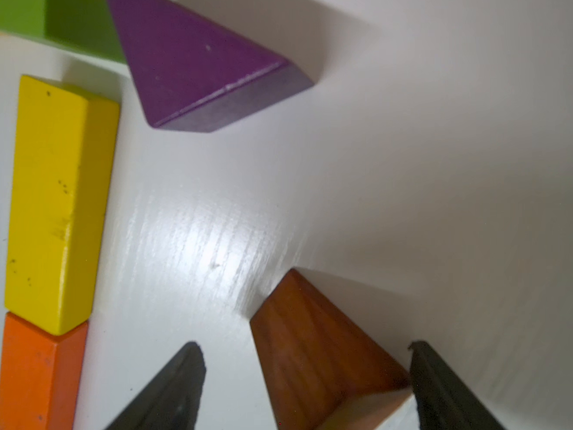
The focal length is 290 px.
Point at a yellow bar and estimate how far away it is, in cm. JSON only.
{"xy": [68, 120], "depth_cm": 10.1}
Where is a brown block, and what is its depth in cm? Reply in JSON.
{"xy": [337, 385], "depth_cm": 8.1}
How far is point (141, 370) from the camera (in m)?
0.130
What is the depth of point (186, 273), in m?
0.117
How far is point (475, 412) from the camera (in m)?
0.068
